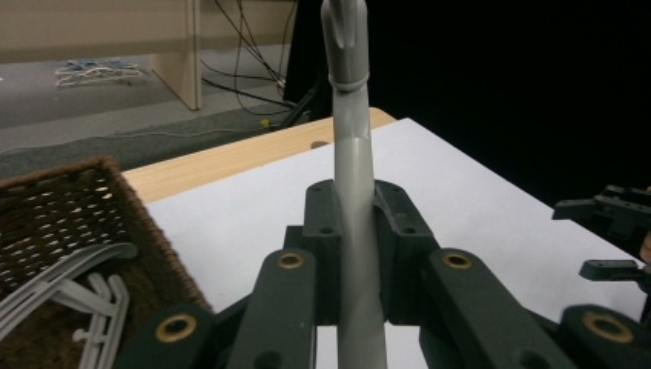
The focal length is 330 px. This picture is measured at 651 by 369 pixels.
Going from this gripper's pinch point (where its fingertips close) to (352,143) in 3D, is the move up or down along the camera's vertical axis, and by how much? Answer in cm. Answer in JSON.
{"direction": "up", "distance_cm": 2.2}

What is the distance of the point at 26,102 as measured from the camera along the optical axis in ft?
4.958

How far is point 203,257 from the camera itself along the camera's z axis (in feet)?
1.235

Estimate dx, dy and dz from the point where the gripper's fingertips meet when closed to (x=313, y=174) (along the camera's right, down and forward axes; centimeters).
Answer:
(-2.8, -2.3, 41.6)

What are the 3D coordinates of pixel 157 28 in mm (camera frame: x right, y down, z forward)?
(-706, -655, 1387)

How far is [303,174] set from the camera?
20.59 inches

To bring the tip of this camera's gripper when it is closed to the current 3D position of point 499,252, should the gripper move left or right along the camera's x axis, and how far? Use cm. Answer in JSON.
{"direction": "right", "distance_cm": 24.5}

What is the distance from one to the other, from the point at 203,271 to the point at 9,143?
147.9 cm

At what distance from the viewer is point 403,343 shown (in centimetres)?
35.0

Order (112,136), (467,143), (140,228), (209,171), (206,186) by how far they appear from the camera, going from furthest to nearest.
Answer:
1. (112,136)
2. (467,143)
3. (209,171)
4. (206,186)
5. (140,228)

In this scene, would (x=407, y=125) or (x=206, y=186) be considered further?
(x=407, y=125)

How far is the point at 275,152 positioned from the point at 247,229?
7.75 inches

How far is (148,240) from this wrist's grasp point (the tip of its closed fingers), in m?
0.219

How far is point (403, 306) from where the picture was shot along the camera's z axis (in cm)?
7.9

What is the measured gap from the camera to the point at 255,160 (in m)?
0.553

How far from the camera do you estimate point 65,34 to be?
3.986 feet

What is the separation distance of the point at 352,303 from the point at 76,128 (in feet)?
5.827

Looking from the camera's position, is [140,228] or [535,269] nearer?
[140,228]

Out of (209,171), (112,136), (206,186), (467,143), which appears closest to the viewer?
(206,186)

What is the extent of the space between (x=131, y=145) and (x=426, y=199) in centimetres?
136.7

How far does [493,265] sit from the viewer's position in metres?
0.462

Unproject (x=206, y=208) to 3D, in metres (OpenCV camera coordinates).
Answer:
(-0.154, 0.031, 0.431)

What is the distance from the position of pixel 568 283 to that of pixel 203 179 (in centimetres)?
54.6

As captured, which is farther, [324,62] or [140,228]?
[324,62]

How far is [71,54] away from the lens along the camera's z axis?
126.6 cm

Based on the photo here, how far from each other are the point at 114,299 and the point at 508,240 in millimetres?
519

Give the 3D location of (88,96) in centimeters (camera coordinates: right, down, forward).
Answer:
(-118.0, -44.0, 164.2)
